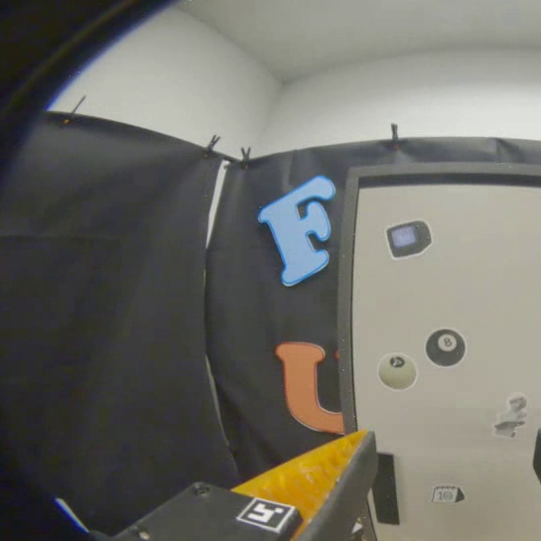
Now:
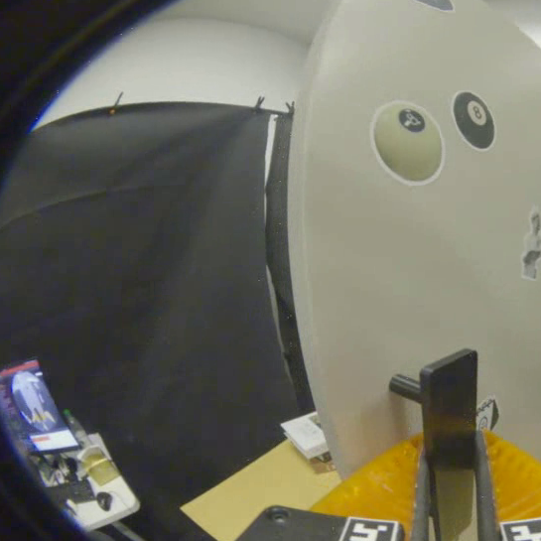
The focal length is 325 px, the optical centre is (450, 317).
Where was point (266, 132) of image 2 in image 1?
[214, 182]
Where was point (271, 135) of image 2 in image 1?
[218, 187]
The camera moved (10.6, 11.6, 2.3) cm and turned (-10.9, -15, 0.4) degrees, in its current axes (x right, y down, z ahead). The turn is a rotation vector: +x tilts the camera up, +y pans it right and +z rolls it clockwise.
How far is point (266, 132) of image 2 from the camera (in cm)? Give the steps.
In image 1: (214, 182)
Lens distortion: too large to triangulate
Depth by eye ~ 85.8 cm
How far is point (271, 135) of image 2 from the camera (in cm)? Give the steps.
In image 1: (218, 187)
Lens distortion: too large to triangulate
Depth by eye ~ 88.5 cm
